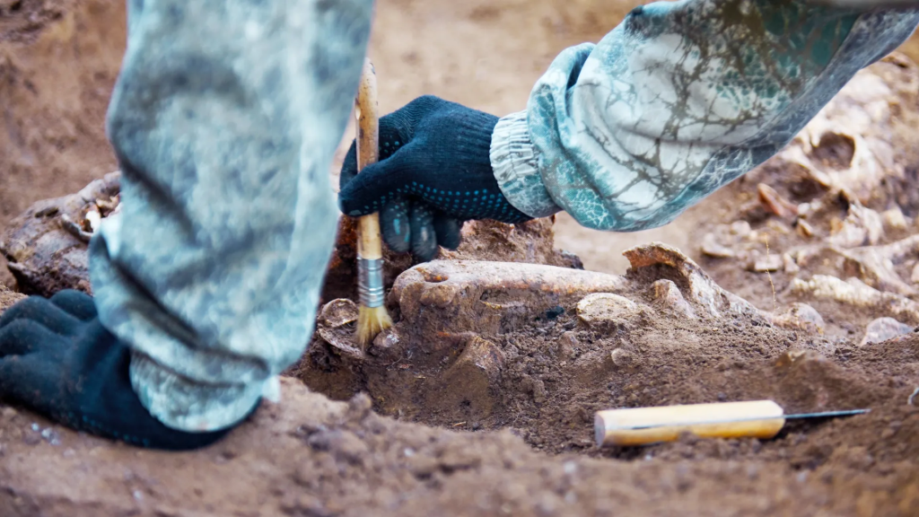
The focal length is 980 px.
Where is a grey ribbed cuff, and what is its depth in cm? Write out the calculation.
Position in the image: (520, 168)
Endpoints: (503, 118), (537, 216)
Span in pixels = sqrt((537 - 503)^2 + (216 - 118)^2) = 104 px
Actual span ≈ 7.9 cm
Depth = focal length * actual span / span in pixels = 980 * 7.9 / 104 = 74.4 cm
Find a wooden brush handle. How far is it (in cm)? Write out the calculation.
Position in the image: (368, 157)
Endpoints: (368, 58), (370, 258)
Span in pixels = sqrt((370 - 368)^2 + (258 - 58)^2) = 200 px
Actual span ≈ 16.5 cm
Depth = focal length * actual span / span in pixels = 980 * 16.5 / 200 = 80.8 cm
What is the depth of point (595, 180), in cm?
71.9
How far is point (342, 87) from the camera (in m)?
0.562
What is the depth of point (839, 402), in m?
0.646
